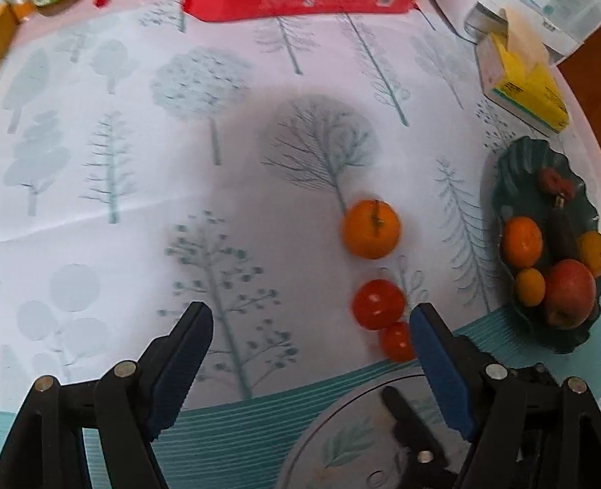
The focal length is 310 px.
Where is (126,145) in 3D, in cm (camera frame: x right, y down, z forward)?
(-13.1, -7.3, 19.9)

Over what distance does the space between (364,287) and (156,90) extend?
222 mm

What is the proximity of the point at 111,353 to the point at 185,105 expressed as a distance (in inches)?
7.49

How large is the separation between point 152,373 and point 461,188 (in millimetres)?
272

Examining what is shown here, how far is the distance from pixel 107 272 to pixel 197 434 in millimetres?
123

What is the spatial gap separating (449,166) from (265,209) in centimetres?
17.3

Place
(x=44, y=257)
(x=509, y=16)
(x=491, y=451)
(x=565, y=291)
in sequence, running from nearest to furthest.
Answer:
(x=491, y=451) < (x=44, y=257) < (x=565, y=291) < (x=509, y=16)

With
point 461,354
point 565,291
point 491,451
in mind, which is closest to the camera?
point 491,451

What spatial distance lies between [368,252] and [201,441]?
16.9 cm

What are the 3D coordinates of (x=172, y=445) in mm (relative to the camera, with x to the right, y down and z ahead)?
(-86, 135, 163)

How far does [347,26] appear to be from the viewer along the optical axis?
27.2 centimetres

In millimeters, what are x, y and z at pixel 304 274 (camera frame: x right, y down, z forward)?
(2, 20, 207)

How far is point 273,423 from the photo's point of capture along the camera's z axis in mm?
181

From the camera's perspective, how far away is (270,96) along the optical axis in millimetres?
232

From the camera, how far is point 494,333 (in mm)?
229

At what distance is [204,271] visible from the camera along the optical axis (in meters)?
0.193

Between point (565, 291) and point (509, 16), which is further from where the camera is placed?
point (509, 16)

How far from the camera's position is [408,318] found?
0.213m

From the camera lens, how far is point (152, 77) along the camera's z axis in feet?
0.702

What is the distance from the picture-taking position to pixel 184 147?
0.208 meters

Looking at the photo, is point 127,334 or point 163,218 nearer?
point 127,334

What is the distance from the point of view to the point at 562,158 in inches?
10.73

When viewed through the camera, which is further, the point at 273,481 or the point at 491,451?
the point at 273,481
